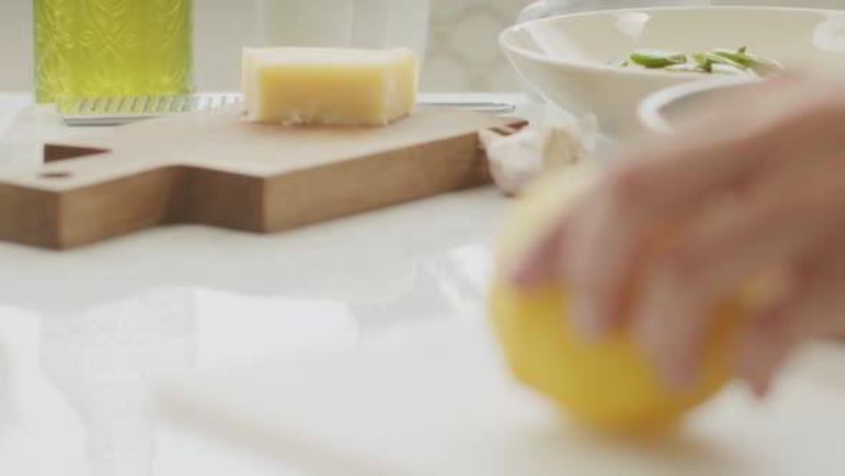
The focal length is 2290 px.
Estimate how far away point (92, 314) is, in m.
0.971
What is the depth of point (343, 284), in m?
1.015
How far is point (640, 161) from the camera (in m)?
0.694
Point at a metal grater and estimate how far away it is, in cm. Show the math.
Pixel: (196, 102)
Endpoints: (59, 111), (514, 106)
Span in the image = sqrt((514 - 59)^2 + (111 - 106)^2) = 455 px
Real span: about 26.8 cm
Distance from the camera = focal length * real span / span in the image = 2290 * 26.8 / 455 = 134.9 cm
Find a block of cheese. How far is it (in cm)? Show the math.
Pixel: (328, 85)
Endpoints: (242, 85), (416, 86)
Span in the image = sqrt((416 - 242)^2 + (86 - 85)^2) = 174 px
Real span: about 9.2 cm
Distance from the camera = focal length * real span / span in the image = 2290 * 9.2 / 174 = 121.1 cm
